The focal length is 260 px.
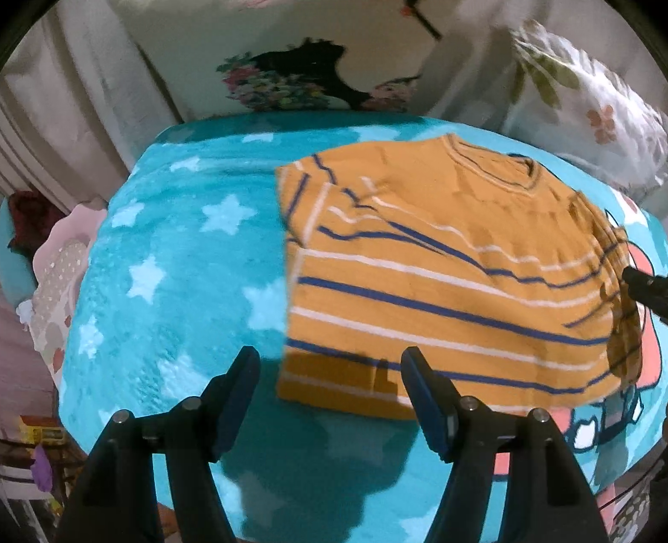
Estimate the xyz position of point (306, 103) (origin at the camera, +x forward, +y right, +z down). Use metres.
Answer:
(0.286, -0.035, -0.216)

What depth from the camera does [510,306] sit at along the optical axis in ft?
0.454

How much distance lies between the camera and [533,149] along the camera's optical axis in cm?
29.1

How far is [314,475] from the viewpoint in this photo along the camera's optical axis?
0.150 m

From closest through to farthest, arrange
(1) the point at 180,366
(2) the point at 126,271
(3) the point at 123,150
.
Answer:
(1) the point at 180,366, (2) the point at 126,271, (3) the point at 123,150

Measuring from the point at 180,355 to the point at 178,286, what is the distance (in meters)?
0.066

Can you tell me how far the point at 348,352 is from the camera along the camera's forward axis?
158 mm

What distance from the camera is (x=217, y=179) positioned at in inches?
10.55

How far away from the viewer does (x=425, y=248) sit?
0.166m

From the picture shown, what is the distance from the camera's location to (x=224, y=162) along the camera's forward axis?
266 mm

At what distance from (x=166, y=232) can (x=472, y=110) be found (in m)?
0.478

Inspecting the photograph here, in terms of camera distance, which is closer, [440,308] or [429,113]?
[440,308]

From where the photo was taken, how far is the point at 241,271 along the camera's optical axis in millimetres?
222

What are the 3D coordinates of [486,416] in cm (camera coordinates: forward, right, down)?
(6.3, 4.9, 4.5)

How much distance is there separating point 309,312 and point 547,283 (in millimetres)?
196

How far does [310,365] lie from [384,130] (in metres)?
0.286

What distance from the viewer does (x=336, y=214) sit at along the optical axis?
0.652ft

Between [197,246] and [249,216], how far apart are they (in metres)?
0.061

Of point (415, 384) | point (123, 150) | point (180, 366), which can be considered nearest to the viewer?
point (415, 384)

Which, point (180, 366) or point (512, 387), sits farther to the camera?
point (180, 366)

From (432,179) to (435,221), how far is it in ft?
0.218

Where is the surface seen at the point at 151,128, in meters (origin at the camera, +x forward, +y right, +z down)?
(0.324, -0.314, -0.252)
